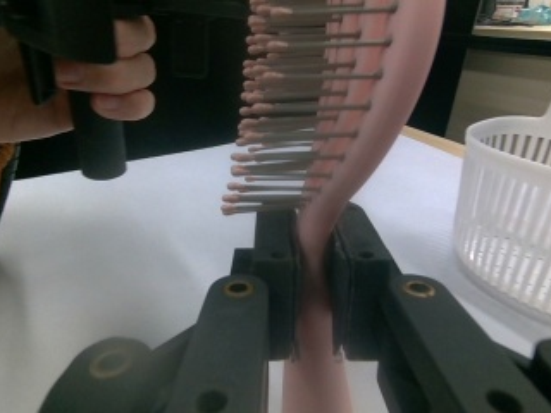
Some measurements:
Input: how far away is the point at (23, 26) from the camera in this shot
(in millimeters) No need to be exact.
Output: 93mm.
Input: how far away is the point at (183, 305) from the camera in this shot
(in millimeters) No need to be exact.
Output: 249mm.
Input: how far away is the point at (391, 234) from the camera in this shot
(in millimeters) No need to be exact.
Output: 317mm.
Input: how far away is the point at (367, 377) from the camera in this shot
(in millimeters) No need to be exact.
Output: 201mm.
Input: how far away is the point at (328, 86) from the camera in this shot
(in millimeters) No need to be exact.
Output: 76mm.
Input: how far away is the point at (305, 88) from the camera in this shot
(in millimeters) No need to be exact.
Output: 78mm.
